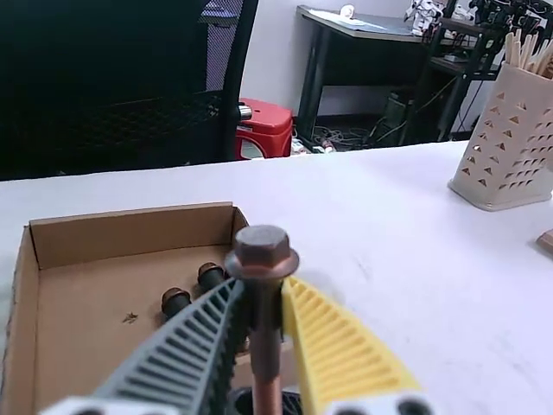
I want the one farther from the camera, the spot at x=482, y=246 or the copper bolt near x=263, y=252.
spot at x=482, y=246
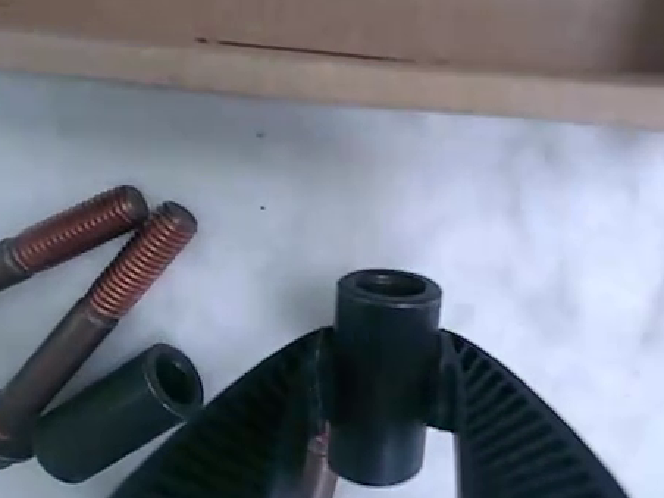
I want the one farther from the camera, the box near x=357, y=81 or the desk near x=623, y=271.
desk
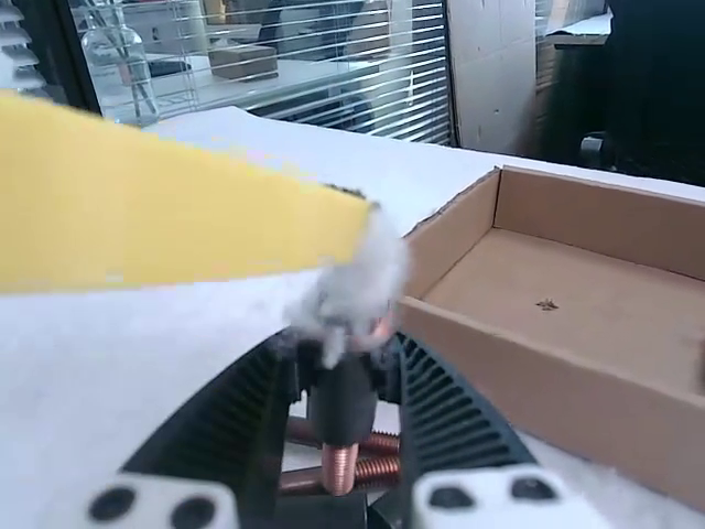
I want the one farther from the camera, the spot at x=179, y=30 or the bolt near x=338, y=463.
spot at x=179, y=30
